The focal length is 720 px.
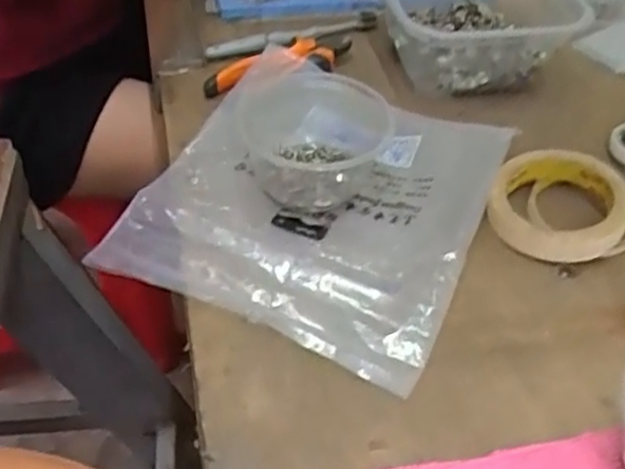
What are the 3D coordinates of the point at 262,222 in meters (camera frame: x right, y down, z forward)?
(-0.036, -0.009, 0.523)

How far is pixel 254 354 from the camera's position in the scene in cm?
44.4

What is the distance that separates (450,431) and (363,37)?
1.355 ft

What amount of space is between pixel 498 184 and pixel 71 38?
57.2 centimetres

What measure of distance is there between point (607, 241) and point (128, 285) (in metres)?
0.747

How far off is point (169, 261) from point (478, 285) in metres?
0.214

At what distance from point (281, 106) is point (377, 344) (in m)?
0.223

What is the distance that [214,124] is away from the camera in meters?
0.571

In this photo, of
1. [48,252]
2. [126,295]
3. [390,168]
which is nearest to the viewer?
[390,168]

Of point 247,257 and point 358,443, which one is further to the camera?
point 247,257

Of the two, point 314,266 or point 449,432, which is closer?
point 449,432

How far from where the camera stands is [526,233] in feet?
1.665

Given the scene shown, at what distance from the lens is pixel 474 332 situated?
47.1cm

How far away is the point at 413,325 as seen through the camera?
45.9cm

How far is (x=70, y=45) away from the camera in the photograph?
874mm

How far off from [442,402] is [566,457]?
7.3 cm

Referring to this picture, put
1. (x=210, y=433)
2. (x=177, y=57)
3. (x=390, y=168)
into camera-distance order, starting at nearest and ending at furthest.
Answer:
(x=210, y=433) → (x=390, y=168) → (x=177, y=57)

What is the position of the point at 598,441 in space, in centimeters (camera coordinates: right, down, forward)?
(15.9, 11.5, 40.4)

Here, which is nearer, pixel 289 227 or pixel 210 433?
pixel 210 433

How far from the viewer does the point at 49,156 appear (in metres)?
0.867

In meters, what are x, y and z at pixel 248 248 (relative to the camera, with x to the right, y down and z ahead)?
(-0.045, 0.010, 0.507)

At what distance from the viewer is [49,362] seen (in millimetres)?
850

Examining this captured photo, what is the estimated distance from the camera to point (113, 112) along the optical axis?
782mm
